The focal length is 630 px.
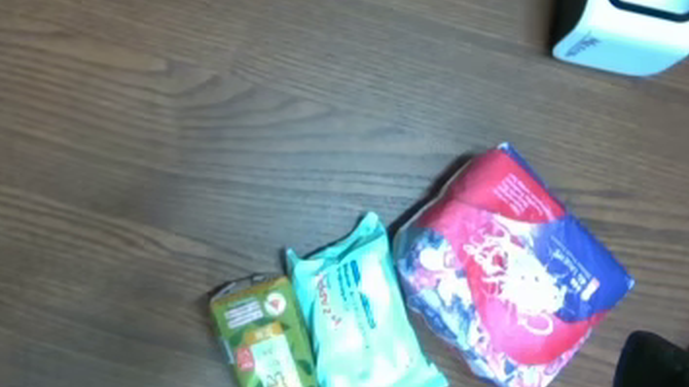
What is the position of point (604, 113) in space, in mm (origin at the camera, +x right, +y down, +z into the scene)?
(205, -65, 525)

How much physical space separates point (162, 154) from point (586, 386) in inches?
14.14

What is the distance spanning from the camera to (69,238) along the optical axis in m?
0.439

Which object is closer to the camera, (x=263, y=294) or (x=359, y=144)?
(x=263, y=294)

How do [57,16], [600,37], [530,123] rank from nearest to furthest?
[57,16]
[600,37]
[530,123]

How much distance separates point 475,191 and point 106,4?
0.999 ft

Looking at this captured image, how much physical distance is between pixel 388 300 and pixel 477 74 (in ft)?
0.631

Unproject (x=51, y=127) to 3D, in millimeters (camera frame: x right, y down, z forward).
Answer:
(-215, -48, 441)

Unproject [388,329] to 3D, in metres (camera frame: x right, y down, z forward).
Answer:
(0.028, 0.093, 0.450)

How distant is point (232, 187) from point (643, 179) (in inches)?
12.72

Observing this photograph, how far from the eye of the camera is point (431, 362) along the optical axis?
0.459 metres

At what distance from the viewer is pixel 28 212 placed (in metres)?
0.434

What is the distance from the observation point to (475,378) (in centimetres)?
48.8

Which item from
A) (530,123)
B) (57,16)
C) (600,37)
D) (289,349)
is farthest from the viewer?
(530,123)

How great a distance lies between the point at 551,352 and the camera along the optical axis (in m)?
0.439

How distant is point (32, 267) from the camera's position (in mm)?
432

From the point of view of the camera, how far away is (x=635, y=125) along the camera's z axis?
53.0 cm

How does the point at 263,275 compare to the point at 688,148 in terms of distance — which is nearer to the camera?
the point at 263,275

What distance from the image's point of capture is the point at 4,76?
437 mm

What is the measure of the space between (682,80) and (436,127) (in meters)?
0.212

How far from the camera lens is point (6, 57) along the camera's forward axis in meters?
0.438

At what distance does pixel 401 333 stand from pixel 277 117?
0.587ft
